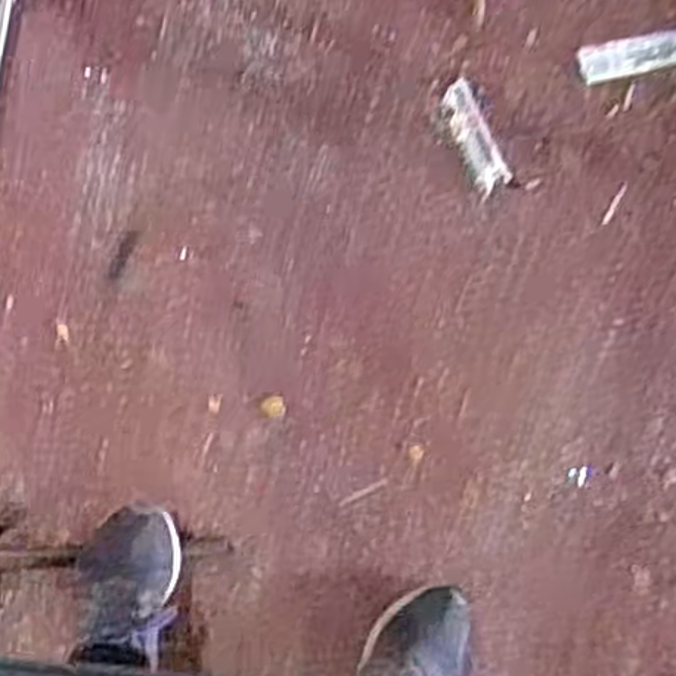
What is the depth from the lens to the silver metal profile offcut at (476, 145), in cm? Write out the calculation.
Edges: (449, 83), (496, 191)
Real size across the line of sight ≈ 13.3 cm
Apparent size = √((496 − 449)² + (191 − 83)²) = 118 px
Focal length ≈ 1030 px
Distance from the camera = focal length × real size / apparent size = 1030 × 13.3 / 118 = 116.1 cm
